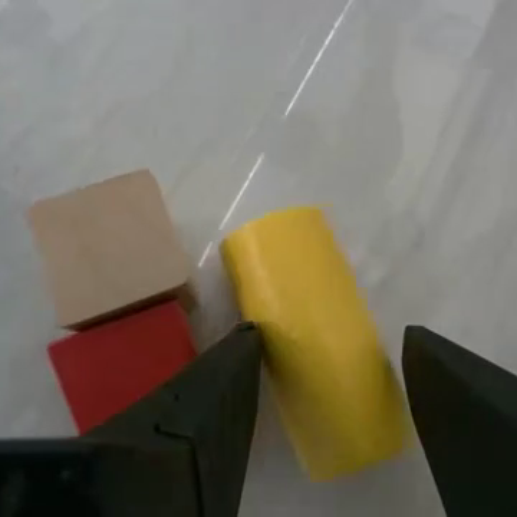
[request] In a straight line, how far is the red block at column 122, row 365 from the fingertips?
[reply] 4.7 cm
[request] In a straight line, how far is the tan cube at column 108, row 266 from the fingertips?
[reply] 5.3 cm
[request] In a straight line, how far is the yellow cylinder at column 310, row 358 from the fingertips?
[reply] 0.9 cm
